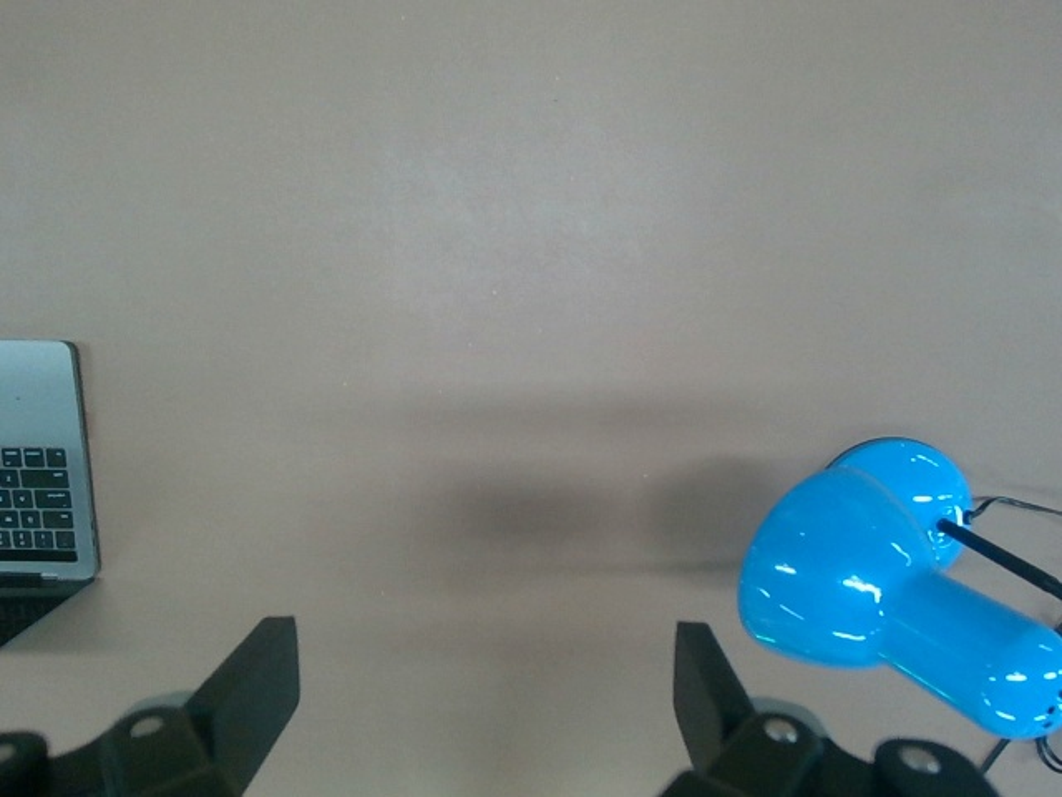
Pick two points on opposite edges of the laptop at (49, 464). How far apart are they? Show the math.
Physical size: about 23.0 cm
Opposite edges: (49, 341), (49, 611)
Size in the image = 611 - 341 = 270 px
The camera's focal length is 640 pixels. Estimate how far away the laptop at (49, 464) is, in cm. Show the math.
Distance = focal length * physical size / size in the image = 640 * 23.0 / 270 = 54.5 cm
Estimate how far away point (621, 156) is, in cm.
51.4
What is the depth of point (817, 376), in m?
0.542
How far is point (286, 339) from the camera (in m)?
0.538
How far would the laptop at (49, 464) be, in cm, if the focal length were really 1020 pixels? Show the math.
Distance = focal length * physical size / size in the image = 1020 * 23.0 / 270 = 86.9 cm
